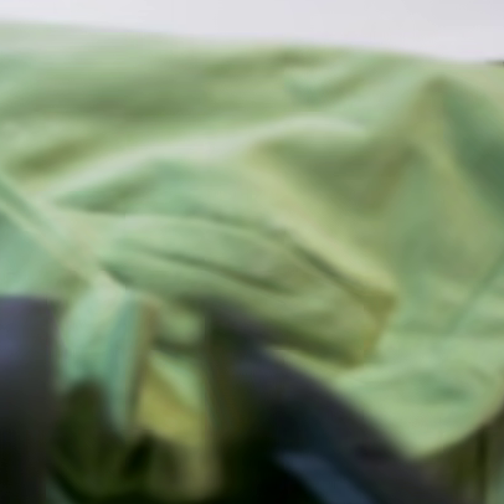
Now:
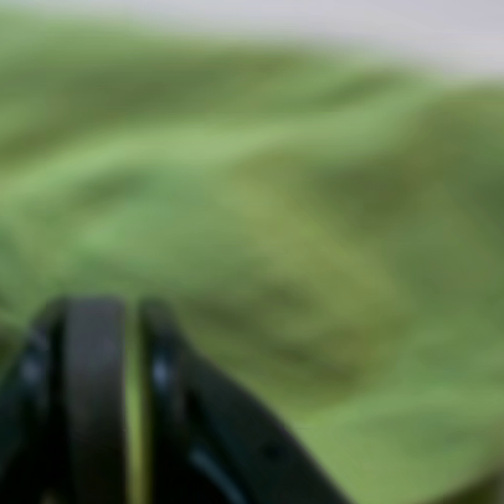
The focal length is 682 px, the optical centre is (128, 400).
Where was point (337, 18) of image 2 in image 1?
[296, 28]
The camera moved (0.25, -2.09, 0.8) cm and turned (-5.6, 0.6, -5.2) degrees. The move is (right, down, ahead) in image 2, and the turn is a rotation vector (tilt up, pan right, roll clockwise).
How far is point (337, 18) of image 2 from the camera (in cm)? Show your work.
Match in image 1: (296, 28)
Lens distortion: small
Corrected for the turn = (296, 28) rotated by (5.6, -0.6, 5.2) degrees = (336, -44)
Shift in y = -44 - 18 = -62 px
Pixels from centre = -44 - 400 = -444 px
Depth = (focal length * move down - pixels from centre * move ahead) / shift = (682 * (-2.09) - (-444) * 0.8) / (-62) = (-1425.38 - (-355.2)) / (-62) = -1070.18 / (-62) = 17.3 cm
